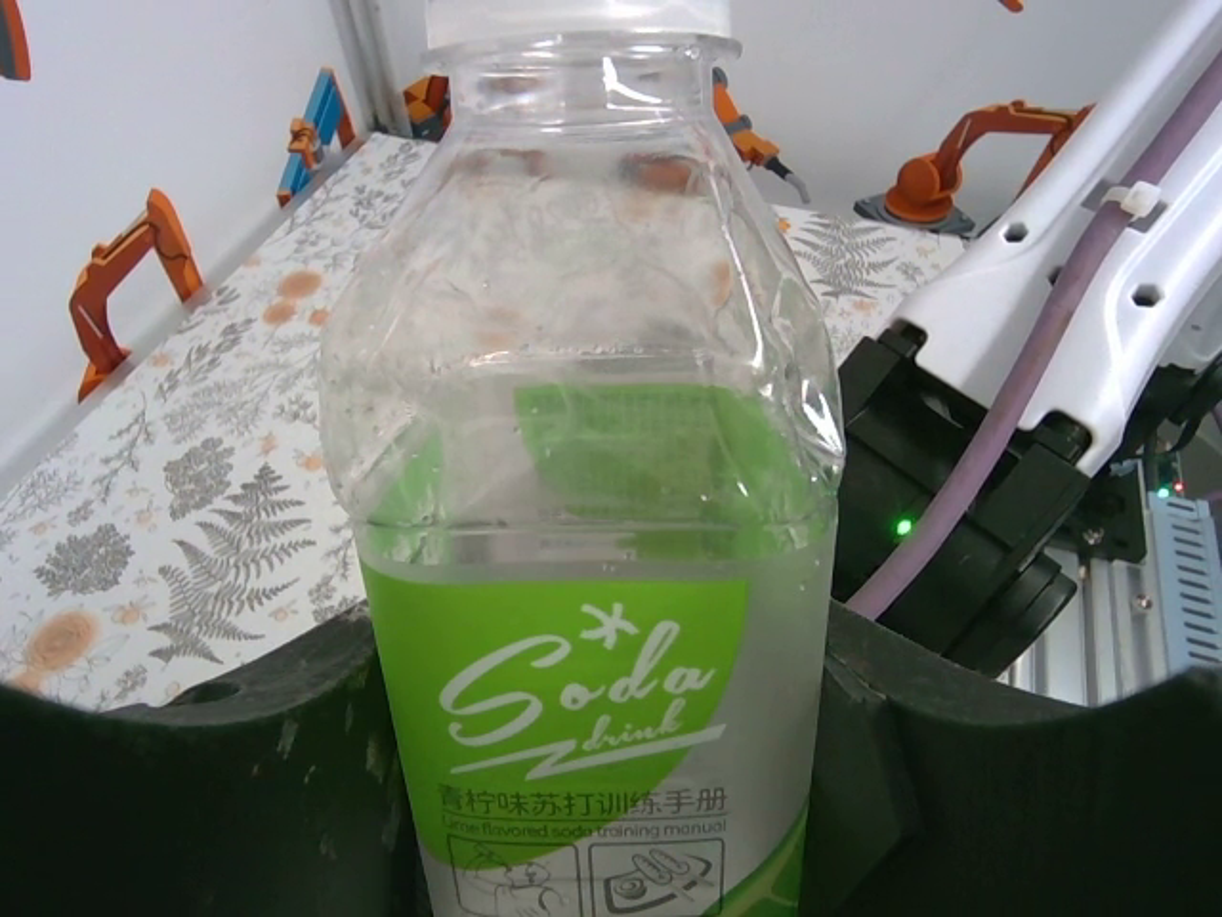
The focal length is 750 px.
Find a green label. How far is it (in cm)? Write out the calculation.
Position in the image: (548, 702)
Edge pixels: (393, 713), (725, 727)
Apparent span = sqrt((725 - 393)^2 + (727 - 713)^2) = 332 px
Real span: about 3.6 cm
Depth = focal length * real span / apparent span = 750 * 3.6 / 332 = 8.1 cm
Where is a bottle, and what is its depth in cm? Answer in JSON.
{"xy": [583, 440], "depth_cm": 7.0}
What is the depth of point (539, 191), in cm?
7.5
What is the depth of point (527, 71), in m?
0.073
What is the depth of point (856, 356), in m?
0.204
